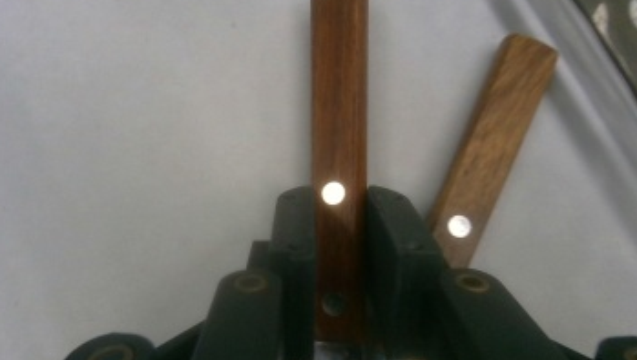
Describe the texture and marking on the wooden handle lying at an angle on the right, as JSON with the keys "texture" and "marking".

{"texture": "wood grain", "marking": "shiny round metal rivet"}

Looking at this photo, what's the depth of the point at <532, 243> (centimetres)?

11.6cm

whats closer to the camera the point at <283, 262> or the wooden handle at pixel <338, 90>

the point at <283, 262>

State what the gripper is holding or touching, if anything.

The gripper's black jaws are closed around a brown wooden handle with a shiny round rivet.

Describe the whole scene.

A gripper with dark jaws has a brown wooden handle between its fingers, above a plain light grey surface. A second wooden handle lies at an angle to the right, partly hidden by the gripper. A raised edge of the grey surface runs across the top right corner.

